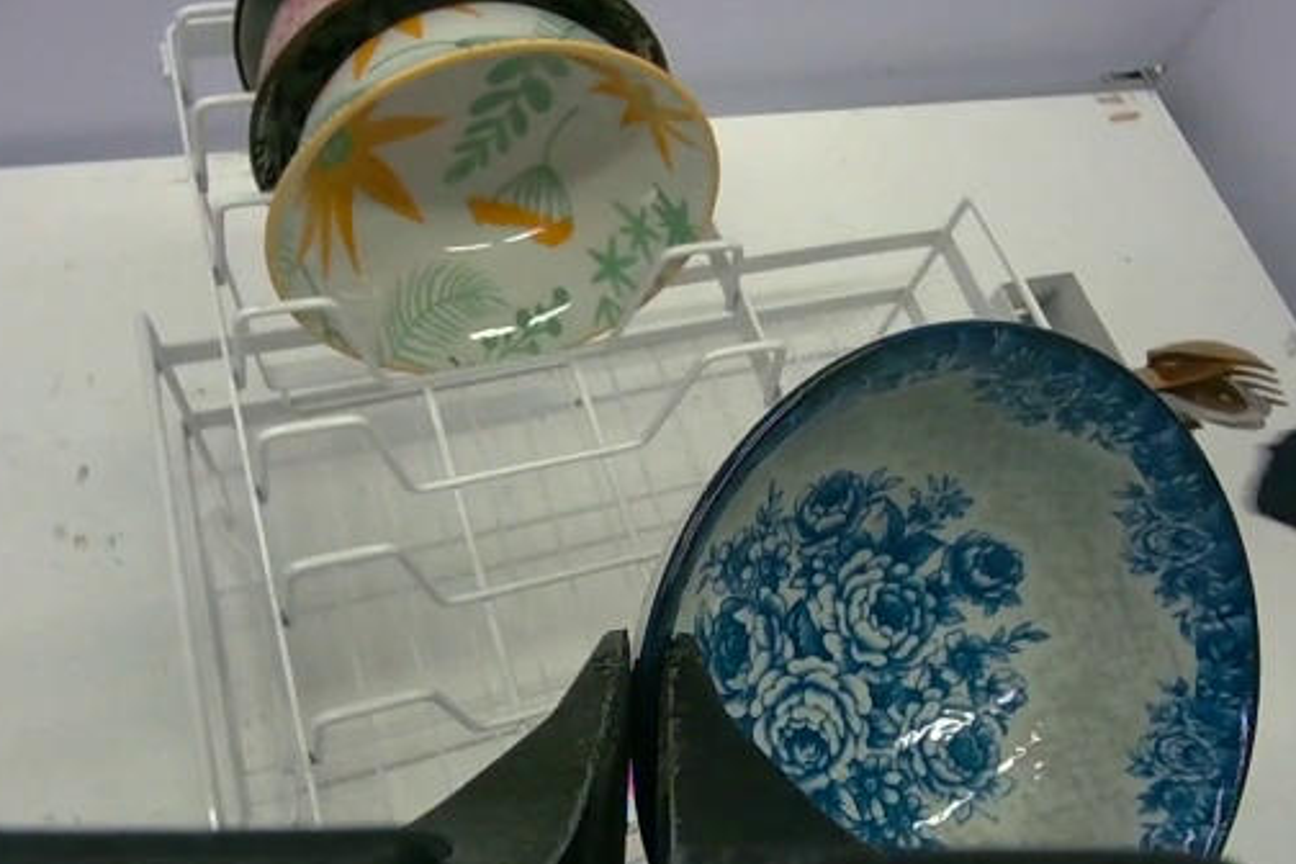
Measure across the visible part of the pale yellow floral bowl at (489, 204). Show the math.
True size ≈ 11.9 cm
Opposite edges: (267, 251), (717, 156)
Size in the image = √((717 - 267)² + (251 - 156)²) = 460 px
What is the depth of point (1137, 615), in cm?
18.7
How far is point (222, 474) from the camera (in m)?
0.52
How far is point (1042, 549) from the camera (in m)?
0.19
